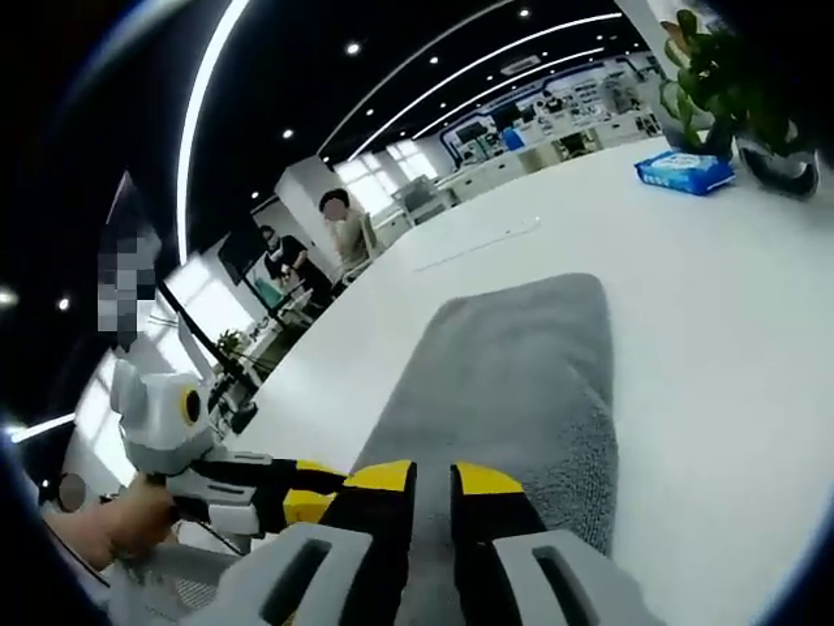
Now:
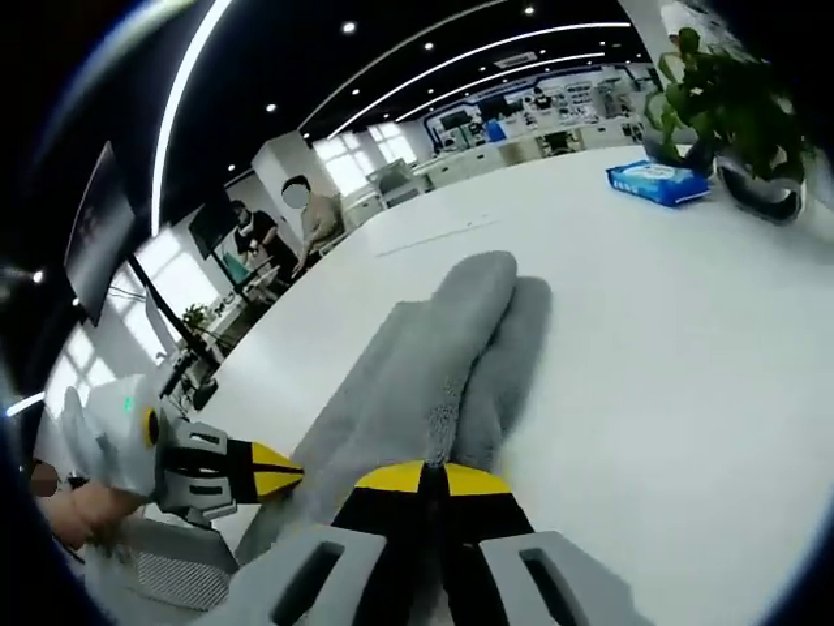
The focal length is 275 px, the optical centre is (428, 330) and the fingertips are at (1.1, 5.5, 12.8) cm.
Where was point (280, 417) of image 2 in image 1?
[326, 441]
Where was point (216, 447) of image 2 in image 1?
[259, 461]
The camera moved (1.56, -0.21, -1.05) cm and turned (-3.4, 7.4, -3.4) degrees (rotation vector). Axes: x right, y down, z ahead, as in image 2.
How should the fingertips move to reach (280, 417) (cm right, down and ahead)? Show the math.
Match in image 1: (326, 441)
Lens distortion: too large to triangulate
Depth by eye ≈ 28.4 cm
Right of the camera ≈ -17.7 cm
Down from the camera ≈ 10.4 cm
Offset = (right, down, depth) - fingertips = (-17.7, 10.4, 28.4) - (1.1, 5.5, 12.8) = (-18.8, 4.9, 15.6) cm
Would the fingertips close on that exact spot? no
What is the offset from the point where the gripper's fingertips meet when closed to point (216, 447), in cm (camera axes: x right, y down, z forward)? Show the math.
Match in image 1: (259, 461)
Lens distortion: too large to triangulate
Depth by eye ≈ 15.6 cm
Right of the camera ≈ -16.8 cm
Down from the camera ≈ 9.3 cm
Offset = (right, down, depth) - fingertips = (-16.8, 9.3, 15.6) - (1.1, 5.5, 12.8) = (-17.9, 3.8, 2.8) cm
Would the fingertips close on that exact spot? no
